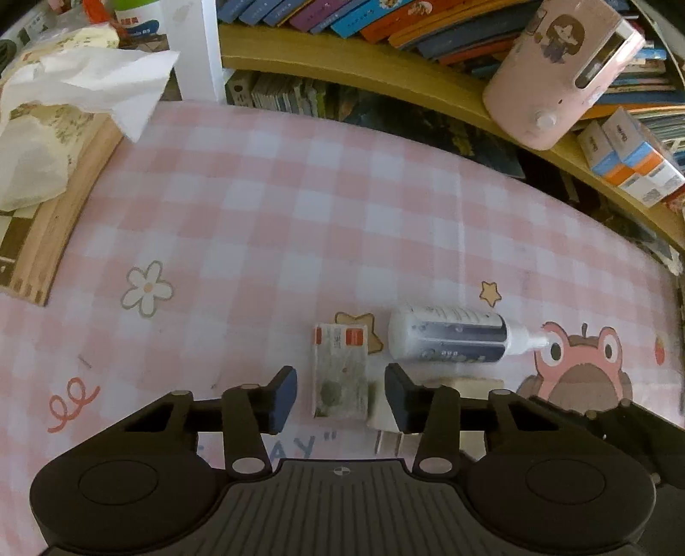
Find the depth of the pink checked table mat at pixel column 265, row 205. Report lengths in m.
About 0.216 metres.
What depth does the camera see the white charger plug at pixel column 379, row 412 at, in m?
About 0.167 metres.
how far away is the spot at column 403, row 507 from the camera in this shot
Report lengths in m.
About 0.048 metres.
How far does the spot at column 304, row 368 lie from the point of view of this shot, in m?
About 0.188 metres.
Is it the small flat packet at pixel column 340, row 370 or the spot at column 471, row 157 that's farther from the camera?
The spot at column 471, row 157.
Please compare the spot at column 242, row 450 and the spot at column 162, row 106 and say which is nearer to the camera.
The spot at column 242, row 450.
What's the as-the-crow-flies distance from the white charger plug at pixel column 379, row 412 to the spot at column 548, row 254, in m?
About 0.216 metres.
